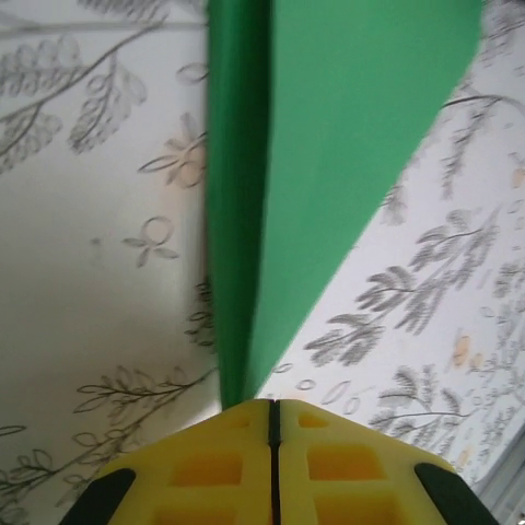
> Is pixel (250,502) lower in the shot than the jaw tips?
yes
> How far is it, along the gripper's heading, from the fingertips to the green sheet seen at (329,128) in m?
0.027
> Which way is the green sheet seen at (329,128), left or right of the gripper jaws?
right
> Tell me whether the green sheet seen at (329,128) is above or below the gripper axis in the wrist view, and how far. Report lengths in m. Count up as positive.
0.058
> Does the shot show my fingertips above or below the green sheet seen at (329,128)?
below
